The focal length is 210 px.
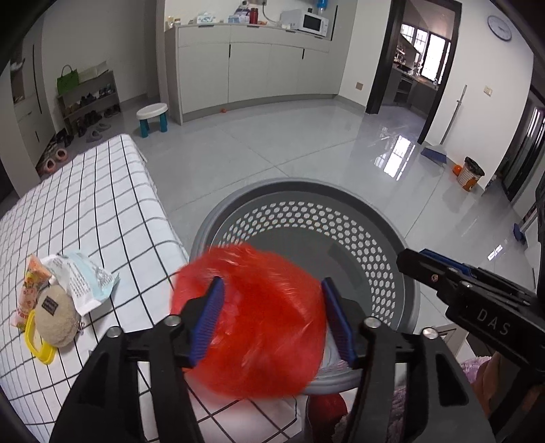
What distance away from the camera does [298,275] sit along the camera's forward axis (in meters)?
0.116

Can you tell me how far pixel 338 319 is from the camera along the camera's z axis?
0.273ft

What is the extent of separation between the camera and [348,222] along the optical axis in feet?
1.004

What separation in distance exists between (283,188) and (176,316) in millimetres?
236

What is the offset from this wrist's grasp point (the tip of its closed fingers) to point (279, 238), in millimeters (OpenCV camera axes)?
(11, -18, 218)

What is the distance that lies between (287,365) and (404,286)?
20.2cm

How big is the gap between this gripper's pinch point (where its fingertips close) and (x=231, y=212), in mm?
138

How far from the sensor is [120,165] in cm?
32.5

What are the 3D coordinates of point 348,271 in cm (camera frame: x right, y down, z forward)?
(13.1, 7.4, 33.7)

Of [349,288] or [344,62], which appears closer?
[349,288]

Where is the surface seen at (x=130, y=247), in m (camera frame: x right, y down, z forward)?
(-0.176, 0.024, 0.216)

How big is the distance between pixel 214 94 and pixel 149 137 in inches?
24.47

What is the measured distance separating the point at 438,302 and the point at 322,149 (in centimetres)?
114.2

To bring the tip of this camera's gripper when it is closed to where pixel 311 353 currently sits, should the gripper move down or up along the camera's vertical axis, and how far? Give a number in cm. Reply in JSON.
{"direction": "down", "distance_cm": 3.0}

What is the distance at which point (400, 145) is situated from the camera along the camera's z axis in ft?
5.360

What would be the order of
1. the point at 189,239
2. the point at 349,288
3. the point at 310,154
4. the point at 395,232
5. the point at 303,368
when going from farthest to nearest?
the point at 310,154, the point at 189,239, the point at 349,288, the point at 395,232, the point at 303,368

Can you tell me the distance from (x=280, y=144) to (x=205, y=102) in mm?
775

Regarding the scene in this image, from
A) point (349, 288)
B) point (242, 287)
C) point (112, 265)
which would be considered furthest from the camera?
point (349, 288)

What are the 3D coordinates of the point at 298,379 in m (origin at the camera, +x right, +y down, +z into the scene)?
(0.013, 0.078, 0.088)

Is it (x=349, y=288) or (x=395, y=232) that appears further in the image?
(x=349, y=288)

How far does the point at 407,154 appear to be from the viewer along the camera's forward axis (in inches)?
59.73

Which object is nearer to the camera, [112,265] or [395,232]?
[112,265]

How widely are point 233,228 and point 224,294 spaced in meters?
0.165

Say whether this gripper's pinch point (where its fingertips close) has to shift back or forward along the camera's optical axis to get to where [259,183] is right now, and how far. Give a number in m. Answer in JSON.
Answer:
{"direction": "forward", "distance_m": 0.137}

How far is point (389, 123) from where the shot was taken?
81.55 inches

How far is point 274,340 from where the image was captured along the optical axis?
9.2cm

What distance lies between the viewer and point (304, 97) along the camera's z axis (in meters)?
2.023
